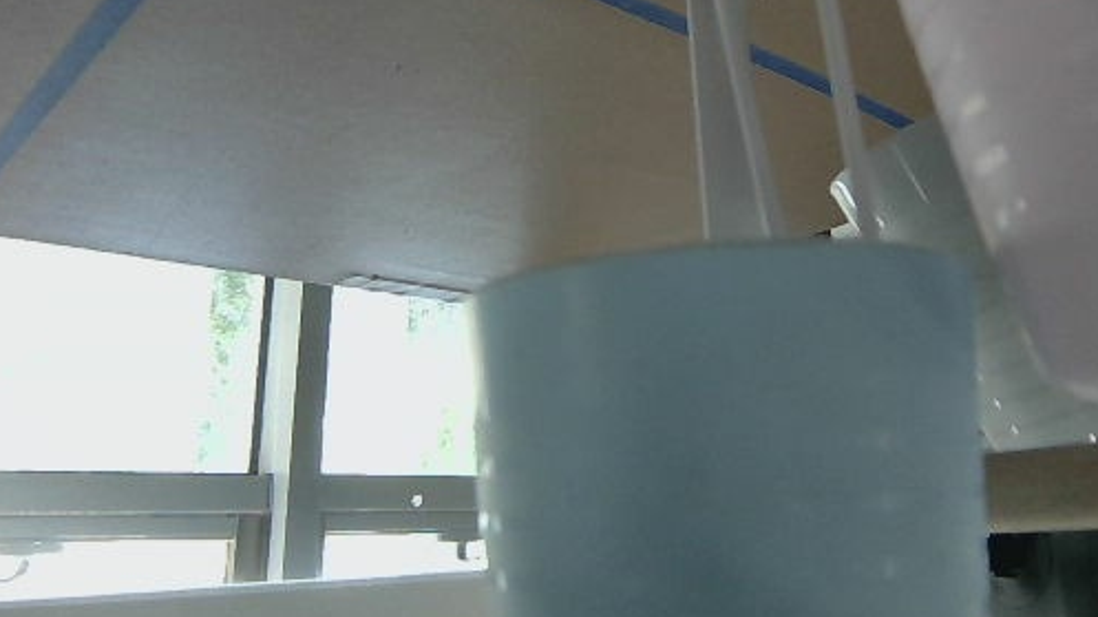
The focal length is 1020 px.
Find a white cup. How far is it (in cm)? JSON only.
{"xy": [730, 478], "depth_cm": 9.2}
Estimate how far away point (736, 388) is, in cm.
9.3
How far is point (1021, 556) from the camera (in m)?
0.634
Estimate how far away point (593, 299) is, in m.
0.097
